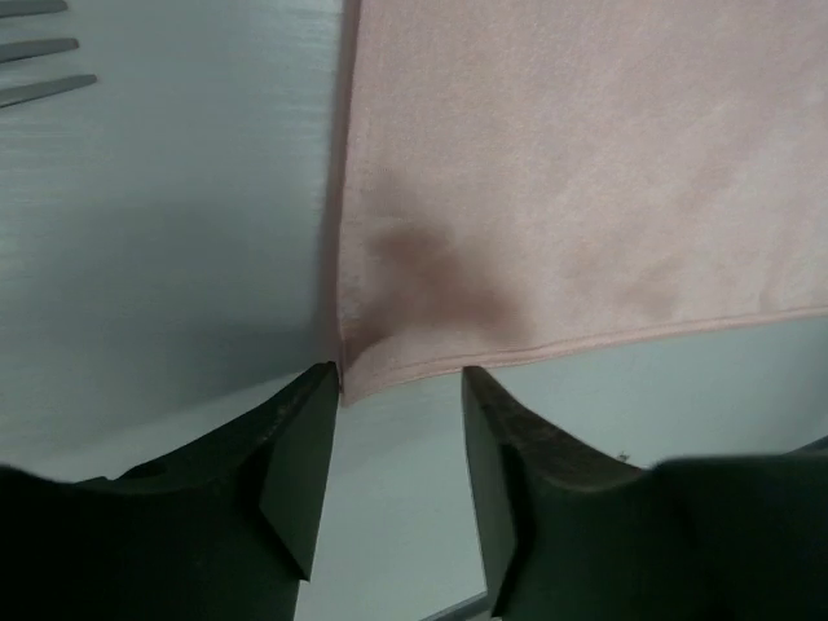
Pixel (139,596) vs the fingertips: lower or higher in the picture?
Lower

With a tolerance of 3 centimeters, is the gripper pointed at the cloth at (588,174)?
No

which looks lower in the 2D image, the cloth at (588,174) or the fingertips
The fingertips

